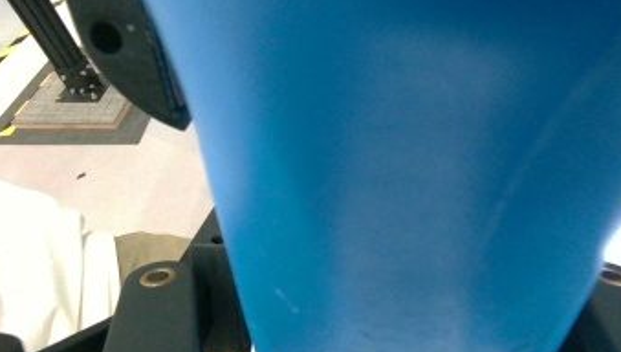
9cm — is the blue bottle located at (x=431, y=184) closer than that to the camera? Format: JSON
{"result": true}

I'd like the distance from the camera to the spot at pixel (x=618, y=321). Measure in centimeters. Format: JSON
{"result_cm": 6.1}

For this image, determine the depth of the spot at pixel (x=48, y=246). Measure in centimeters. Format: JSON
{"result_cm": 36.1}

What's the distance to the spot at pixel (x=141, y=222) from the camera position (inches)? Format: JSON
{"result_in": 47.3}

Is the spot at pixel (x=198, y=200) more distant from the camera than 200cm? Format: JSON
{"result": false}

